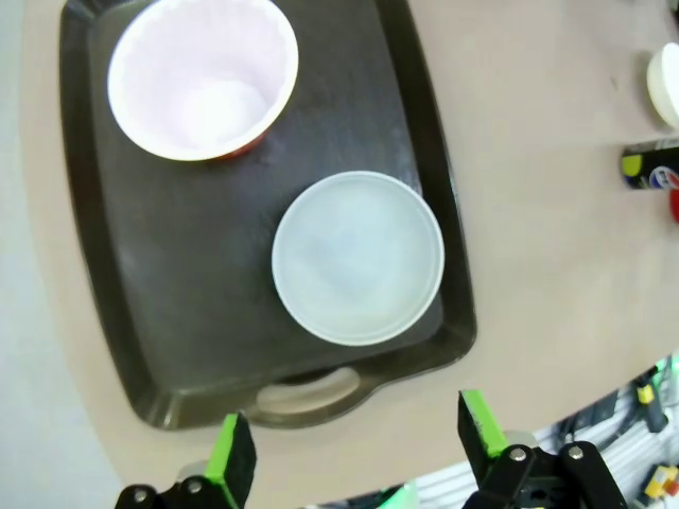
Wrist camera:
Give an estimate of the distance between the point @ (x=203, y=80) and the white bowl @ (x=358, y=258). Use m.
0.17 metres.
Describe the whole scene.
A dark tray with a handle cutout sits on a beige table and holds two round, pale containers. A dark can and a white bowl-like item are at the right edge. Black gripper fingers with green tips reach in from the bottom, and cables and other clutter show in the lower right corner.
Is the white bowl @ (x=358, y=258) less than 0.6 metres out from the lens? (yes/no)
Yes.
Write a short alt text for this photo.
A robot gripper's view of a dark tray holding two round containers on a pale tabletop.
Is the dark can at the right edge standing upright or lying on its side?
Lying on its side
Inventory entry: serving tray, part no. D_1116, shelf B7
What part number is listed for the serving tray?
D_1116
